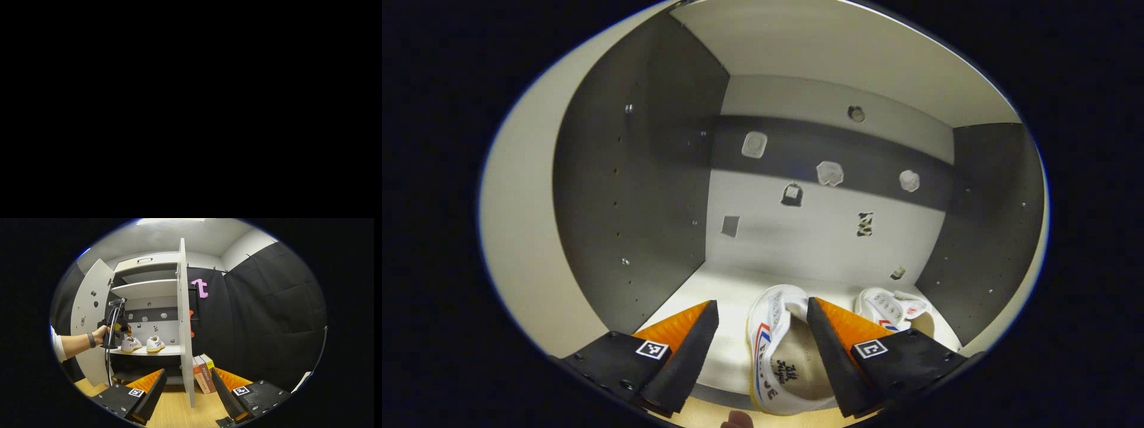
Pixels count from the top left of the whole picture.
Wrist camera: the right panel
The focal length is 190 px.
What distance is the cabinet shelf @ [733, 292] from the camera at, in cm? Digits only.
28.6
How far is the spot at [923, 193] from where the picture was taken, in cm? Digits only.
25.9
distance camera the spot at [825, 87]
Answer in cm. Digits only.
22.5
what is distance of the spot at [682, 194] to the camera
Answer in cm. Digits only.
23.7
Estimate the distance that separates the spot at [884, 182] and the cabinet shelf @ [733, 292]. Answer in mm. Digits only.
327
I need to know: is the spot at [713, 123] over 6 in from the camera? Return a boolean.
true
